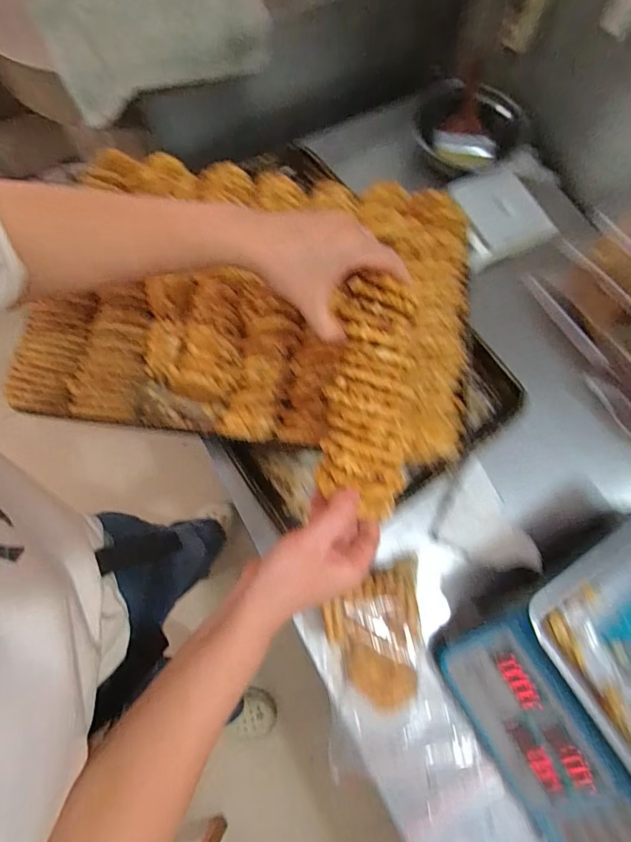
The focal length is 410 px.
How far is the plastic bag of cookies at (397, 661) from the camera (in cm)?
49.8
